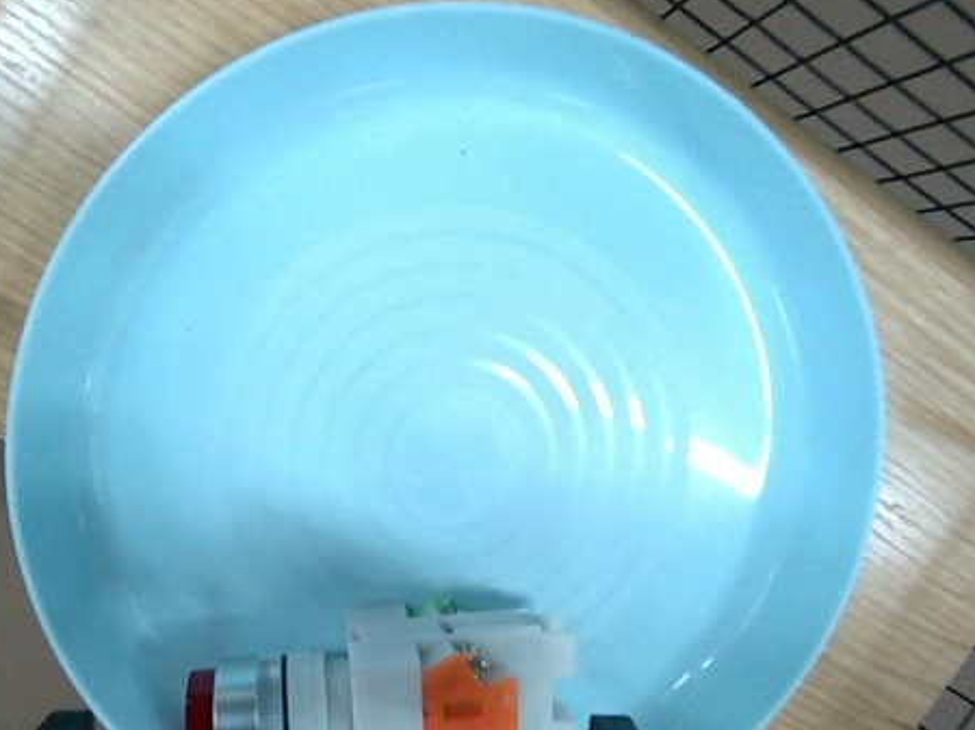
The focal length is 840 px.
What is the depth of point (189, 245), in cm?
17.5
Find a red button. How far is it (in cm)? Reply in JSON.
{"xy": [388, 713], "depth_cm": 16.9}
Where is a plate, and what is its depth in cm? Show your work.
Pixel: (562, 306)
Opposite edges: (7, 438), (882, 438)
Apparent span = 882 − 7 = 875 px
Physical span ≈ 18.4 cm
Distance = focal length × physical span / apparent span = 840 × 18.4 / 875 = 17.7 cm
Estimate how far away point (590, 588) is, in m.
0.20
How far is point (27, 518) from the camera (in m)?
0.17
